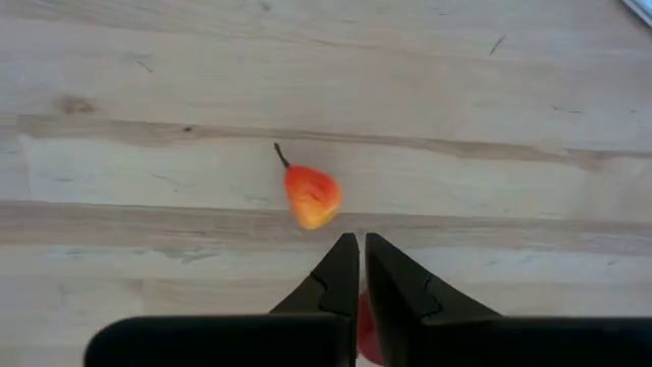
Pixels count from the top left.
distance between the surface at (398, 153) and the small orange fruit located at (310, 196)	6 cm
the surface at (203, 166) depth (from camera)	19 cm
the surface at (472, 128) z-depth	20 cm
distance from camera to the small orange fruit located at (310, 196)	18 cm
